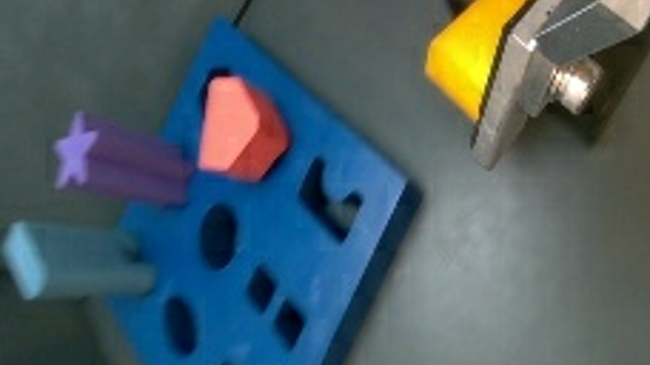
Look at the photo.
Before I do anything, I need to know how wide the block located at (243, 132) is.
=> approx. 6.2 centimeters
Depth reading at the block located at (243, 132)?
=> approx. 32.6 centimeters
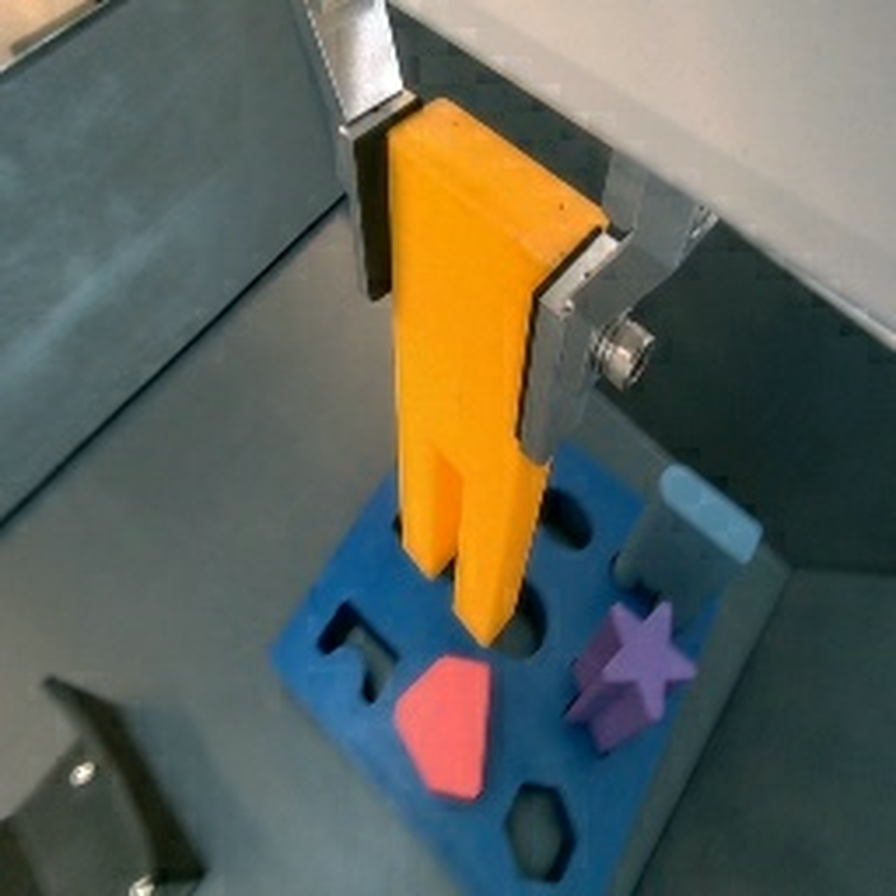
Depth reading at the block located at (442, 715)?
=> approx. 29.9 centimeters
